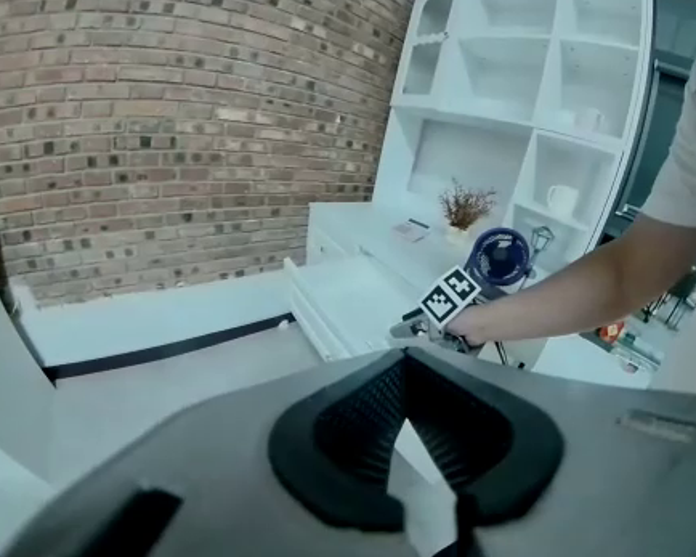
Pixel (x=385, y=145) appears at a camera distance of 106 cm.
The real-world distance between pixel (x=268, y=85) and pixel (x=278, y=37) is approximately 20 cm.
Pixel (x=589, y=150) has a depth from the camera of 43 cm.
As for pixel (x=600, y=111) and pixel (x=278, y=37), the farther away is pixel (x=278, y=37).
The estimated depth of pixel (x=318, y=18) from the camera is 67 cm.
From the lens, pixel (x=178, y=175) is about 81 cm away.
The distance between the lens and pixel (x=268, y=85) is 78 cm.
